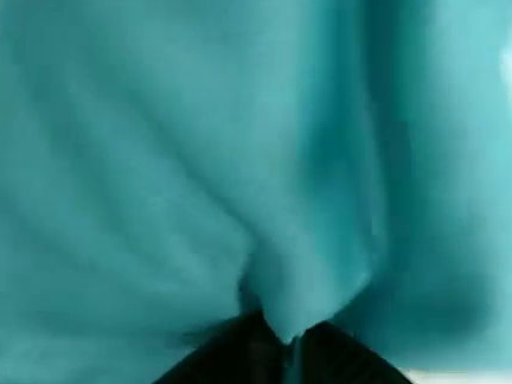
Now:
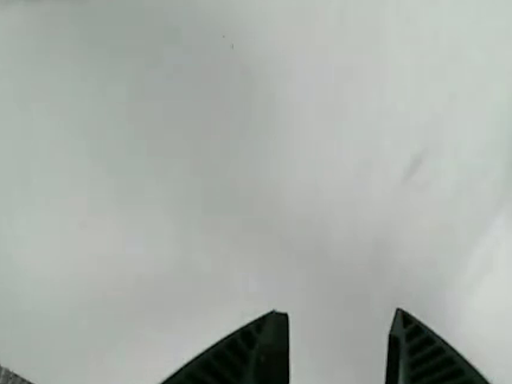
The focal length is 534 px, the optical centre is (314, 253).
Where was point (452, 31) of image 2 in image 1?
out of view
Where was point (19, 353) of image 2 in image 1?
out of view
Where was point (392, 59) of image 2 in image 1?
out of view
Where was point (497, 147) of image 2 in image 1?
out of view
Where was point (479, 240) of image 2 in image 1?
out of view
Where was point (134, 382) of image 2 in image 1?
out of view
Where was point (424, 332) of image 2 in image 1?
on the gripper
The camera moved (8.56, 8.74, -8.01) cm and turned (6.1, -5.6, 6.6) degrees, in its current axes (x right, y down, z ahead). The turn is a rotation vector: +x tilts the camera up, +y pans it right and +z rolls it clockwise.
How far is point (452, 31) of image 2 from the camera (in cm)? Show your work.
Same point in image 1: out of view, so can't triangulate
Estimated depth ≈ 19.4 cm
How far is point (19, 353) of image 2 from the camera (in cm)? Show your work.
Same point in image 1: out of view, so can't triangulate
Estimated depth ≈ 25.2 cm
